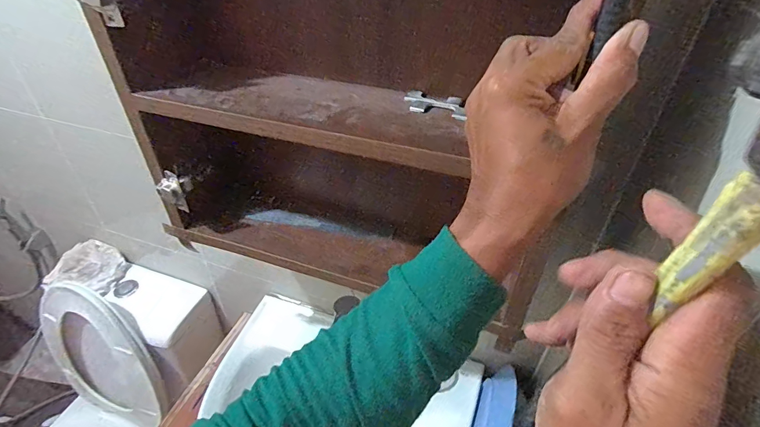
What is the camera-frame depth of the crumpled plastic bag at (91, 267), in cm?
94.8
